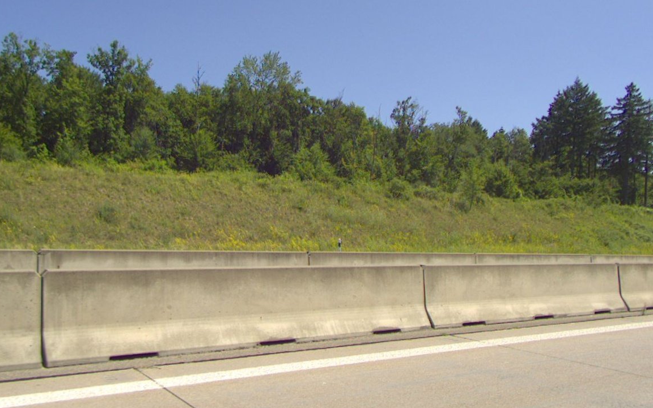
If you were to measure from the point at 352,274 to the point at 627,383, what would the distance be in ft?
12.2

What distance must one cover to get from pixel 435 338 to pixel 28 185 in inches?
1182

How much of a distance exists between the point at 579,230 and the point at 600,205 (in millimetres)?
14161

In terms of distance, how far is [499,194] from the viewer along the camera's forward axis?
2517 inches

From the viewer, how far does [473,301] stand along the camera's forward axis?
10.2m

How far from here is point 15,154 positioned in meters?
32.2

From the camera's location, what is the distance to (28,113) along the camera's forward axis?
61343mm

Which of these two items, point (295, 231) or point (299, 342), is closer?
point (299, 342)

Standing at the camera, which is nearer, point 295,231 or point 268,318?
point 268,318

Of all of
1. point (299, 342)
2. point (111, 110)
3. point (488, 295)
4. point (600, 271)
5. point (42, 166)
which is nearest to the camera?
point (299, 342)

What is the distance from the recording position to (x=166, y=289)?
6607mm

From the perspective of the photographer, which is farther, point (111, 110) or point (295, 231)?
point (111, 110)

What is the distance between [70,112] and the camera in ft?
205

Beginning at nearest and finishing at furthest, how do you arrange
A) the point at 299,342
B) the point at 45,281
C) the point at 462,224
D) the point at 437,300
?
the point at 45,281
the point at 299,342
the point at 437,300
the point at 462,224

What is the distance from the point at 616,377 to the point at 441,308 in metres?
3.53

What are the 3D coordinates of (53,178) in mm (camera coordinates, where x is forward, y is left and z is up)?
(32479, 16756, 1537)

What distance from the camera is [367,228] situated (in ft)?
143

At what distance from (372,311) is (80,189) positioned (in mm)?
28807

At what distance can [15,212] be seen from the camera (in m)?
27.8

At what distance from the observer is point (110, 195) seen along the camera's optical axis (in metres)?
33.4

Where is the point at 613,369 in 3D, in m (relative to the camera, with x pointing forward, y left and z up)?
(6.65, -3.14, -1.77)

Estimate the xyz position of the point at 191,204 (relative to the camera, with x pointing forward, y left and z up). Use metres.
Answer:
(36.50, 9.03, 0.01)

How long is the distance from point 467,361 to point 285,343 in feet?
7.23
